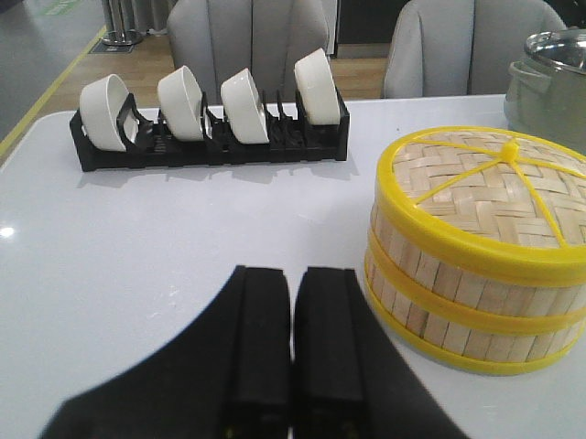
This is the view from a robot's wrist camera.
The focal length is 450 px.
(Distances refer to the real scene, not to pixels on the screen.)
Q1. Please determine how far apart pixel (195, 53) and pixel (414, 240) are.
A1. 121.9 centimetres

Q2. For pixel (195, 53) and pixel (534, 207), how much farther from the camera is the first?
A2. 104.9 centimetres

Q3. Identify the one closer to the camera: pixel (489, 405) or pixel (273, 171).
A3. pixel (489, 405)

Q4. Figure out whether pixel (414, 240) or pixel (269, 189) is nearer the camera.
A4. pixel (414, 240)

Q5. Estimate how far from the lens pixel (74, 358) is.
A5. 41.4 centimetres

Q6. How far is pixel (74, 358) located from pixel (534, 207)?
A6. 42.0 centimetres

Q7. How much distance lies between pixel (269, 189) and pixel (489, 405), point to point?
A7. 37.9 centimetres

